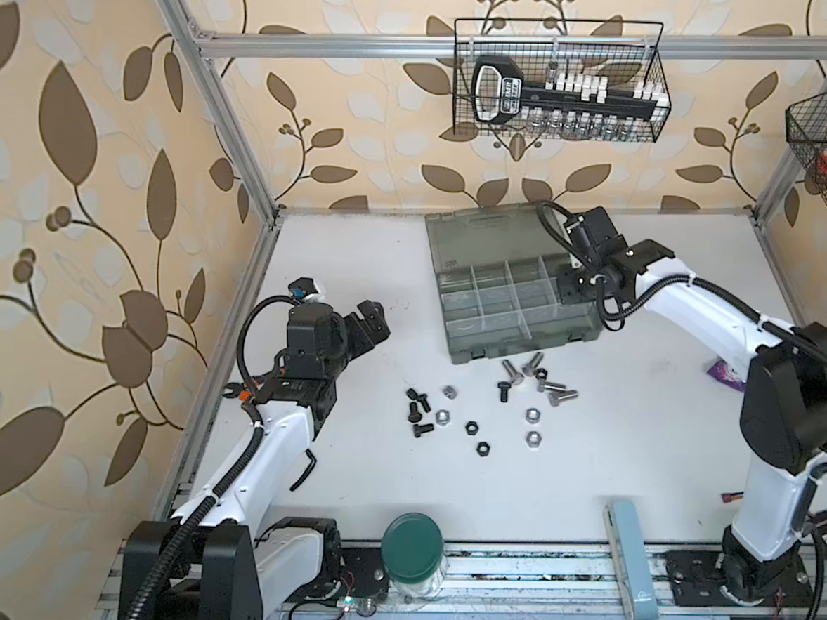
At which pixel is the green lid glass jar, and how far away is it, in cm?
(412, 547), 68.6 cm
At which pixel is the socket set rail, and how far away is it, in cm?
(558, 105), 85.8 cm
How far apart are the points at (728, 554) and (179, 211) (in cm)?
101.1
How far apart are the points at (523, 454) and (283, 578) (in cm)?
43.2
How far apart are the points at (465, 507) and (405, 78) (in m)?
0.778
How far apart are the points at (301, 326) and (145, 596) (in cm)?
31.5
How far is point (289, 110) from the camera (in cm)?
105.9
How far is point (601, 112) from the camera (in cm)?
86.6
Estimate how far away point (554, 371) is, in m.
0.959
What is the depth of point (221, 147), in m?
1.079
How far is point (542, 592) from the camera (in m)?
0.745
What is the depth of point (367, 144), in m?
1.125
